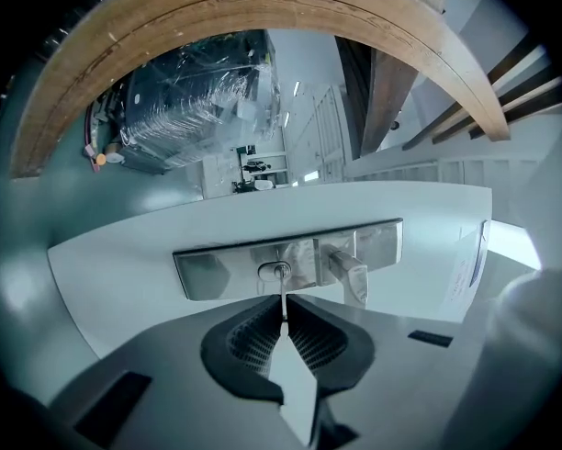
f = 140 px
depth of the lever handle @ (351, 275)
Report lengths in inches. 5.4
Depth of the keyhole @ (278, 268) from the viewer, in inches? 6.4
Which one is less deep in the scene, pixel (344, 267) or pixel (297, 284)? pixel (344, 267)
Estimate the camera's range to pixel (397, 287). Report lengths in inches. 8.8
